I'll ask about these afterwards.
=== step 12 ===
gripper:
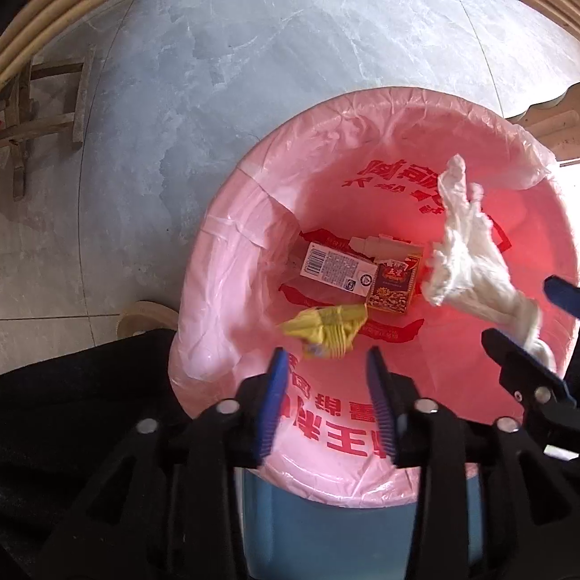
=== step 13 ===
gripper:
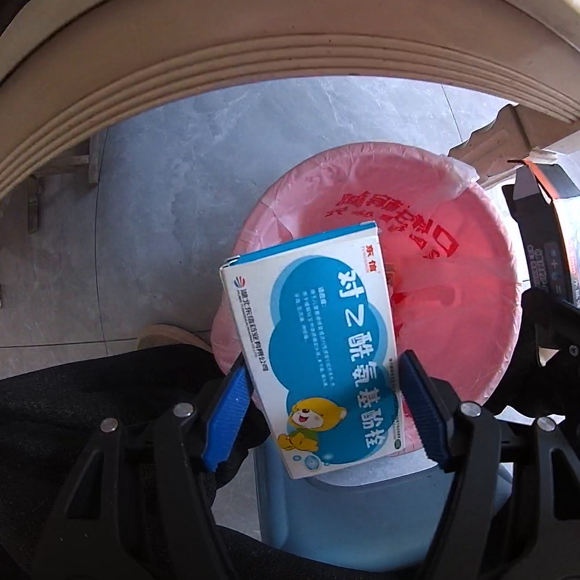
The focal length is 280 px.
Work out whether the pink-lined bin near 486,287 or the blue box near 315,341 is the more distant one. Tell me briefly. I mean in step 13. Farther: the pink-lined bin
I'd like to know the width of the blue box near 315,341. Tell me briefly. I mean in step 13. I'd put it at 60 millimetres.
